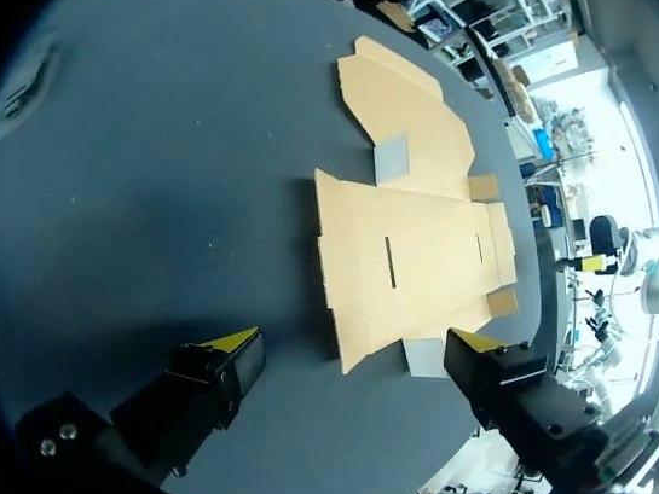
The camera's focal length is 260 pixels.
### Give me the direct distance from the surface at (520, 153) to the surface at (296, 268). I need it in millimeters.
About 3796 mm.

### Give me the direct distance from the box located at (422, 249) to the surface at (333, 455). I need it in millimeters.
About 216 mm.

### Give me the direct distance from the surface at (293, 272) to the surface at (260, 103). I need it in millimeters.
About 134 mm.

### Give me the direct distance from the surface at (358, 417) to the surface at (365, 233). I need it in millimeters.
About 157 mm.

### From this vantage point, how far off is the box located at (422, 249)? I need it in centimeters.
Maybe 24.8 cm.

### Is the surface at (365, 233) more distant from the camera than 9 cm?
Yes

